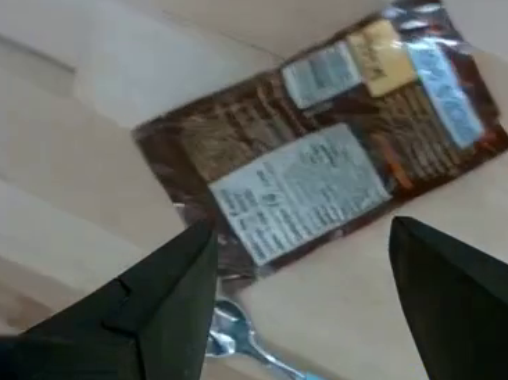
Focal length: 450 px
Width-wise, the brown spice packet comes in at 0.070 m.
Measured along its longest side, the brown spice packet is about 0.126 m.
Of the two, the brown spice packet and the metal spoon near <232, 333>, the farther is the metal spoon.
